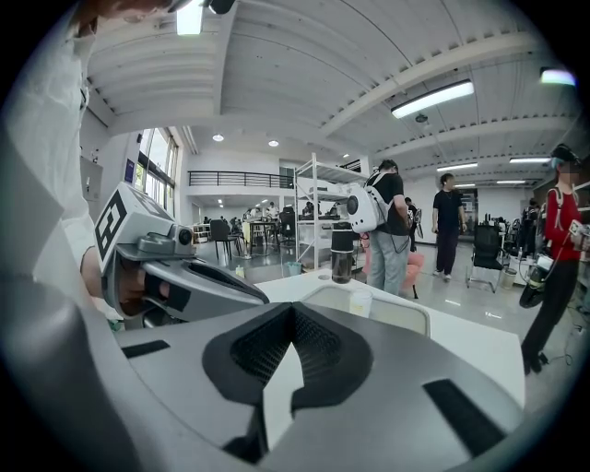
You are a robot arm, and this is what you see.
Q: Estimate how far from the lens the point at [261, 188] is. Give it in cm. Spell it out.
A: seven hundred sixty-four centimetres
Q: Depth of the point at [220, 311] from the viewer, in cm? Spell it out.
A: nine centimetres
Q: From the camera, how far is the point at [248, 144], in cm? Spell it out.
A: six hundred sixty-six centimetres
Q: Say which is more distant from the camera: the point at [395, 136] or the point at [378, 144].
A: the point at [378, 144]
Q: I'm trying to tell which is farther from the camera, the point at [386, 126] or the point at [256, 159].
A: the point at [256, 159]
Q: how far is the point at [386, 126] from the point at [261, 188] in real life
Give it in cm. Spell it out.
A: six hundred seventy-one centimetres
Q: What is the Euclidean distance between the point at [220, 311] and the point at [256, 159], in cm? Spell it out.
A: eight hundred sixty-eight centimetres
